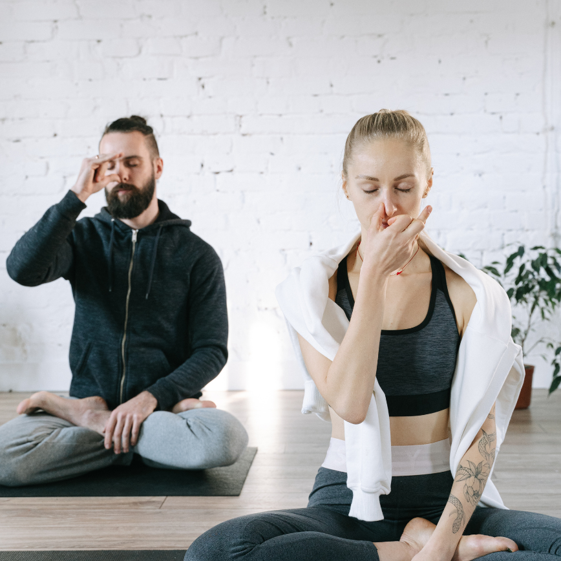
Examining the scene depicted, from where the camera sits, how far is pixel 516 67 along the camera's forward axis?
3057 mm

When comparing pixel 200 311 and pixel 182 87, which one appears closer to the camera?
pixel 200 311

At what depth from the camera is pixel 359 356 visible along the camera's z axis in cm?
100

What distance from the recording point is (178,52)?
3.10 meters

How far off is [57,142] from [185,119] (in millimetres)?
720

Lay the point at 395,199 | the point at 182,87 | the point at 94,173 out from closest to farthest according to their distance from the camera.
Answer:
the point at 395,199, the point at 94,173, the point at 182,87

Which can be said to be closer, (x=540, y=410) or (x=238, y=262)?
(x=540, y=410)

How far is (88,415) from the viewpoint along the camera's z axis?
6.25 feet

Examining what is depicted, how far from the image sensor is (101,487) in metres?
1.75

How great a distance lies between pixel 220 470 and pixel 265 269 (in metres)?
1.47

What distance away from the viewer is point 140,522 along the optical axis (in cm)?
150

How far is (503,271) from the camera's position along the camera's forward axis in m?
2.73

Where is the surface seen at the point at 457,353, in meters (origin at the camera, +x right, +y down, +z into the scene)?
(0.35, 0.15, 1.14)

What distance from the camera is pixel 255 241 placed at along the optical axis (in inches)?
125

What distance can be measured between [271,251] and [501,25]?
5.66 feet

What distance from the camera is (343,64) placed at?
3.09m

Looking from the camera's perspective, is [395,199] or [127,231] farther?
[127,231]

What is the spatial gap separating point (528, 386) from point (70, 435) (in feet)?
6.63

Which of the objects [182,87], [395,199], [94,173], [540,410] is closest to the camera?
[395,199]

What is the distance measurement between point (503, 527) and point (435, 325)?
0.38 meters

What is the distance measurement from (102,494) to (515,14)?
3.04m

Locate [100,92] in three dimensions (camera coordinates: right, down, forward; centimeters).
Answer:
(-99, -103, 312)

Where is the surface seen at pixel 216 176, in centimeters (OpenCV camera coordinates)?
(-36, -57, 315)
